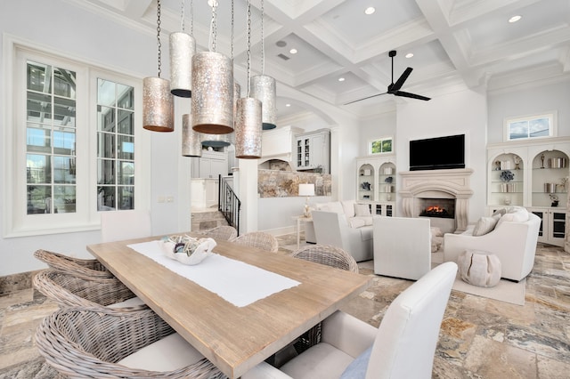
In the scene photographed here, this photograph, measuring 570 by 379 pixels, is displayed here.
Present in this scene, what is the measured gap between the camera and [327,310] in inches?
40.3

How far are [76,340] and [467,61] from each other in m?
6.29

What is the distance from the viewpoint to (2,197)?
267 cm

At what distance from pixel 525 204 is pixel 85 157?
7754mm

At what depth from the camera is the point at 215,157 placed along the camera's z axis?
9211 mm

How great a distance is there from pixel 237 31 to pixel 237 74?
0.71 m

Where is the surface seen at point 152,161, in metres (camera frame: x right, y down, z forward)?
(-1.89, -0.40, 3.72)

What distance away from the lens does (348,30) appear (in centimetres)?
421

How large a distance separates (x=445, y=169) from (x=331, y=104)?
3250 millimetres

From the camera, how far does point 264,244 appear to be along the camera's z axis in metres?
2.24

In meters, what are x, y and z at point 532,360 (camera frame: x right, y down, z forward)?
(1.65, 1.15, 1.74)

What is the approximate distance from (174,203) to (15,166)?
173 centimetres

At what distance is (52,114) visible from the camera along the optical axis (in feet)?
10.1

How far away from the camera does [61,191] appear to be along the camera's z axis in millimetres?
3135

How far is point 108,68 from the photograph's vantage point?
3.32 metres

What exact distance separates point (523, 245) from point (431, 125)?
13.9 feet

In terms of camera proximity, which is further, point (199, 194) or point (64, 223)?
point (199, 194)

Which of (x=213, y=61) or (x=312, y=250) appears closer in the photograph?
(x=213, y=61)

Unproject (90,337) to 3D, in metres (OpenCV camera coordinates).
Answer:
(-0.77, 0.59, 1.04)

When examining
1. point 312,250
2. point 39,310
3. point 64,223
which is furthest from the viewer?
point 64,223

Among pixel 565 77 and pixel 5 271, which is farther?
pixel 565 77

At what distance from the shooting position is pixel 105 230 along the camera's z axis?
2.48 meters

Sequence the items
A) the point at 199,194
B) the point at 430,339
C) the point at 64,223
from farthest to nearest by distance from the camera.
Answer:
the point at 199,194 → the point at 64,223 → the point at 430,339
